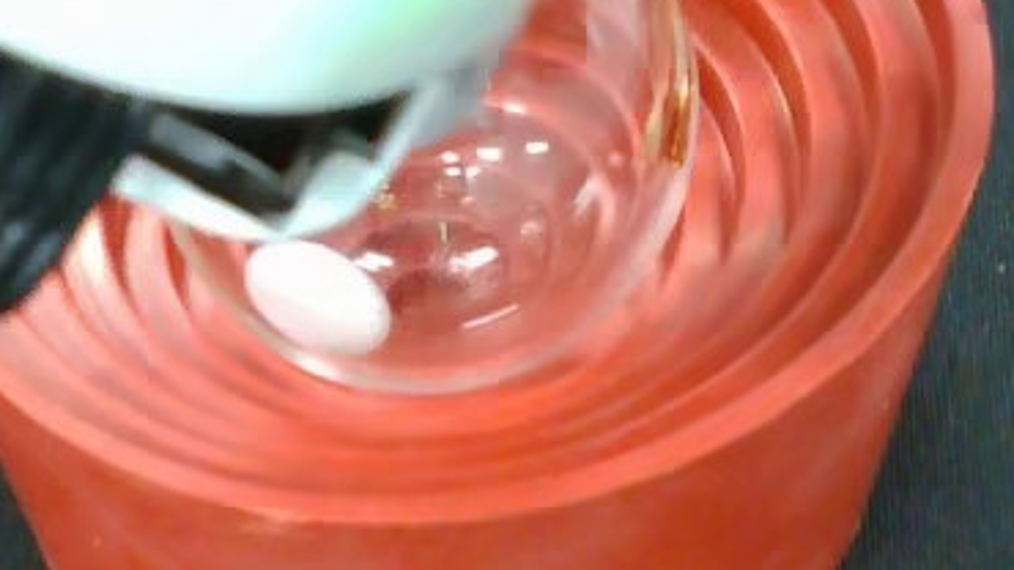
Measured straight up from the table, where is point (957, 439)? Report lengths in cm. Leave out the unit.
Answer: 0.0
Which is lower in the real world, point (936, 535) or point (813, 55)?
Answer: point (936, 535)
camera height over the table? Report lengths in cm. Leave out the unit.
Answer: 15.1
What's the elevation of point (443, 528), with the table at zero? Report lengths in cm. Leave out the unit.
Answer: 4.6
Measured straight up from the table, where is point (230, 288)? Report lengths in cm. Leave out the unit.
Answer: 3.6
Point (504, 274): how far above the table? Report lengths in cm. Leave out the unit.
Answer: 3.9
